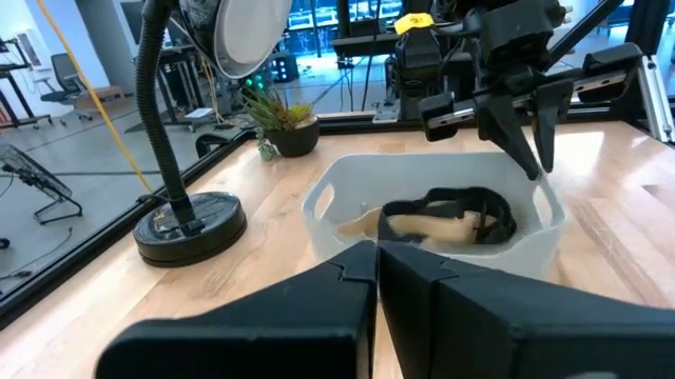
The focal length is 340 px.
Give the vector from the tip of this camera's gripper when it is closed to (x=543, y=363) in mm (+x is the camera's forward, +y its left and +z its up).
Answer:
(-75, -11, 1)

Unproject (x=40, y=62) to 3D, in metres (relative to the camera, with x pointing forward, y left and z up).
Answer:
(4.776, 4.225, 1.842)

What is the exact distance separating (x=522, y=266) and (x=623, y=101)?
0.530 meters

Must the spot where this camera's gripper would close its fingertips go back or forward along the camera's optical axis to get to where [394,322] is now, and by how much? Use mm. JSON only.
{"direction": "back", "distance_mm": 30}

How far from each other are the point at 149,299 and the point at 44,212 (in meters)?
3.208

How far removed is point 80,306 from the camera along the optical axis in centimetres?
33.4

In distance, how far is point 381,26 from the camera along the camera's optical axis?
1.186 meters

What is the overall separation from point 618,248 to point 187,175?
58.6cm

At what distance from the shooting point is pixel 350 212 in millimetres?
376

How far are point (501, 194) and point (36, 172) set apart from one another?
3.329 metres

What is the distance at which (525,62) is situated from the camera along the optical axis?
313mm

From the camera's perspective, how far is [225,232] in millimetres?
393

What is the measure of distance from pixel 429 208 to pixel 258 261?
0.611 ft

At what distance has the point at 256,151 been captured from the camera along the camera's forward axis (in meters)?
0.690

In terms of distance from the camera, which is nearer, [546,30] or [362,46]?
[546,30]

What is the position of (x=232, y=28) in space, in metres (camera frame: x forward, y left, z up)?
(0.309, 0.098, 0.149)

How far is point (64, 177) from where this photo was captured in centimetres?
333.8

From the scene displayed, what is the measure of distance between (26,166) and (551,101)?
3.384 metres

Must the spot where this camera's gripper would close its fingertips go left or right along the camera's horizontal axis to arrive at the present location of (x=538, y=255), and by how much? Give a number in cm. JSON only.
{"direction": "right", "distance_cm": 12.8}

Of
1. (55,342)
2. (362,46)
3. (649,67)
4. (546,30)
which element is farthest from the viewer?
(362,46)

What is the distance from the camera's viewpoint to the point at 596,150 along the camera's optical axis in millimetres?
500

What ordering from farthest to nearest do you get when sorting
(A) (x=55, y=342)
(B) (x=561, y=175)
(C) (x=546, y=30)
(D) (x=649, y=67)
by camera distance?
(D) (x=649, y=67), (B) (x=561, y=175), (A) (x=55, y=342), (C) (x=546, y=30)

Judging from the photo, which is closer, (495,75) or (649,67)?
(495,75)

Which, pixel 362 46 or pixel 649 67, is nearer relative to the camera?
pixel 649 67

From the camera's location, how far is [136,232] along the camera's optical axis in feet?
1.285

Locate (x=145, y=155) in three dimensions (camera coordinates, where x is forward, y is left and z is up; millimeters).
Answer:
(3507, 2014, 390)

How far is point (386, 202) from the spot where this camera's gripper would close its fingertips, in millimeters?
274
